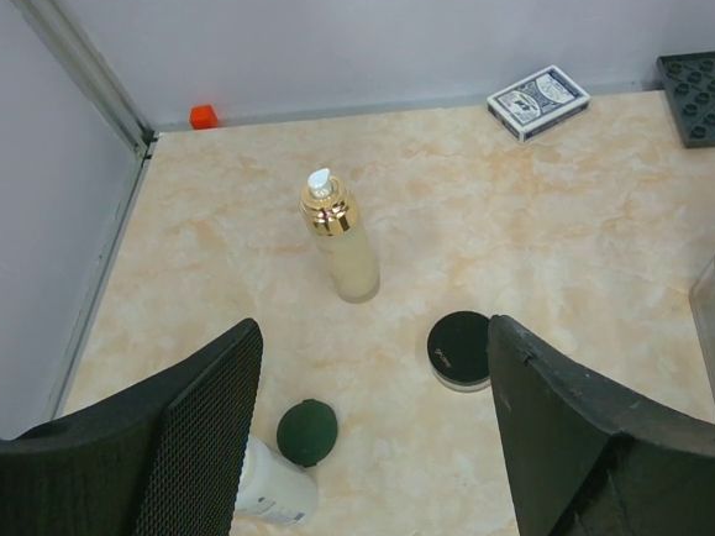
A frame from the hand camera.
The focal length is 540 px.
To fit around the gold-capped bottle at column 331, row 210, the fingers should spread 4.0 cm.
The segment joining the white bottle at column 275, row 499 and the gold-capped bottle at column 331, row 210 has a length of 19.9 cm.
The estimated distance from the dark green round disc at column 305, row 437 to the black round compact at column 458, row 339 is 14.9 cm.
For the white bottle at column 275, row 499 versus the gold-capped bottle at column 331, row 210, closer to the camera is the white bottle.
